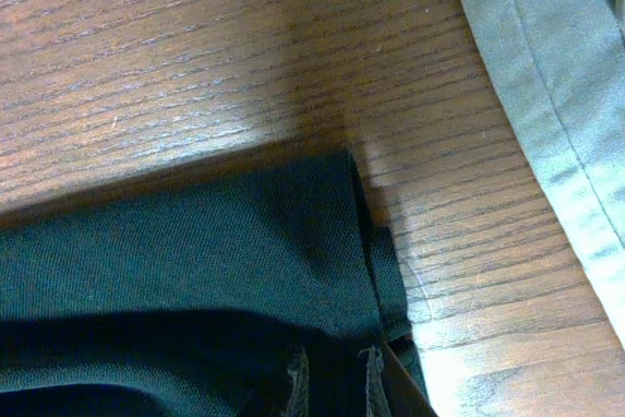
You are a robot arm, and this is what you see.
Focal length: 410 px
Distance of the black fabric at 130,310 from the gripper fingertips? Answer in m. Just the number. 0.083
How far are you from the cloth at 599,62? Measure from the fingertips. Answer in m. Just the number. 0.107
